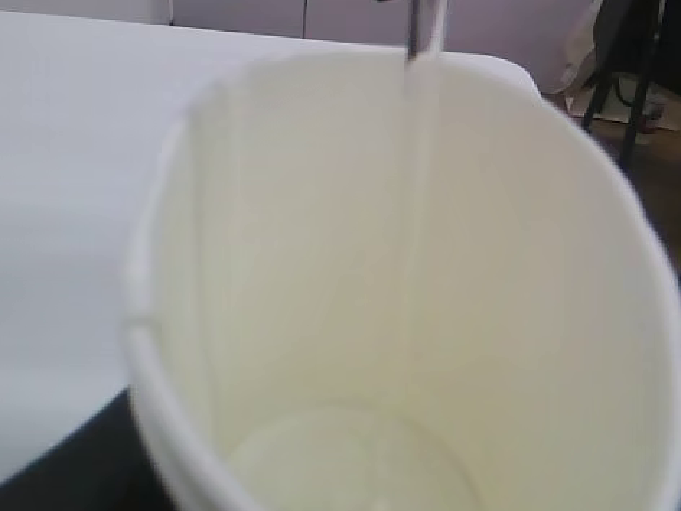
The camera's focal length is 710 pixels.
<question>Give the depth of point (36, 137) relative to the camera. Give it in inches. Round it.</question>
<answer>13 in.</answer>
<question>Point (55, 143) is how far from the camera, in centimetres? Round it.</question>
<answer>32 cm.</answer>
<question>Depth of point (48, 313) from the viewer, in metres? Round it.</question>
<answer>0.24 m.</answer>
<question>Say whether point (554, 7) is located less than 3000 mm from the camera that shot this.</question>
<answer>Yes.</answer>
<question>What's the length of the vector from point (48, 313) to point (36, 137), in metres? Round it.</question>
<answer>0.12 m.</answer>
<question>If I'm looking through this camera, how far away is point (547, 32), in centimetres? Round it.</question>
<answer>180 cm.</answer>
